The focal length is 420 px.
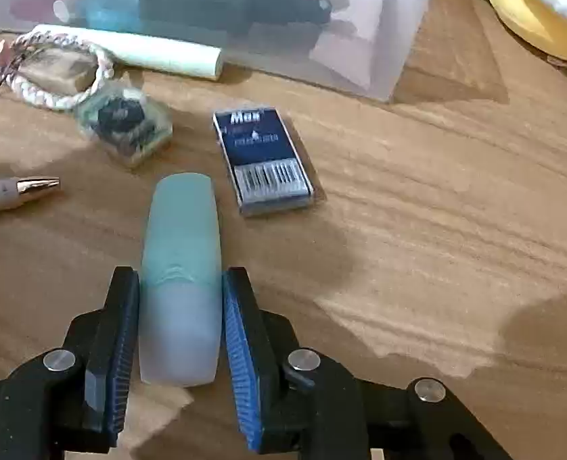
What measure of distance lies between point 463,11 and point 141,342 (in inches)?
12.54

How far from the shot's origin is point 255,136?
16.1 cm

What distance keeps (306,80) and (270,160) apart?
6.1 cm

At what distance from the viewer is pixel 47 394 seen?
0.205ft

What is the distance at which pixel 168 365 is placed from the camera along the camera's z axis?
0.352ft

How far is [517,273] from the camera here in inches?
6.09

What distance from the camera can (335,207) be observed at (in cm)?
15.8

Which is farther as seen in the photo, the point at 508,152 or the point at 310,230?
the point at 508,152

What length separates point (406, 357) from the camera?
131 millimetres

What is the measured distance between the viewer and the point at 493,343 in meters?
0.137

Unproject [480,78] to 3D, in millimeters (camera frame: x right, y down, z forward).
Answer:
(126, -85, 225)

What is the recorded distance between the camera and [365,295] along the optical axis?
0.141m

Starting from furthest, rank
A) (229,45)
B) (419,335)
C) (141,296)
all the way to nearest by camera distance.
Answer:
(229,45) > (419,335) > (141,296)

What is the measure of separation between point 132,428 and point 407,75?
0.208 meters

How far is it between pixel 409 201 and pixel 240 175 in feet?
0.229

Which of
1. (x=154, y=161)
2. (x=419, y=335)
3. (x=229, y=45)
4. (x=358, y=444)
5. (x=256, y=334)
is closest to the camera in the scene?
(x=358, y=444)

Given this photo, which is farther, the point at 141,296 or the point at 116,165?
the point at 116,165

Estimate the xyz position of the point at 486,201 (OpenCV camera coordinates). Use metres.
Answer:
(0.092, -0.010, 0.172)

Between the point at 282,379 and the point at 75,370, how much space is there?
1.61 inches

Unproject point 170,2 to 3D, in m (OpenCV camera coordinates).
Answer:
(-0.048, -0.104, 0.166)

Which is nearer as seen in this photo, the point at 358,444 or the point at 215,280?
the point at 358,444

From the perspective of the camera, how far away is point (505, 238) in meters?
0.163

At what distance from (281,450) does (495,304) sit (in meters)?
0.110
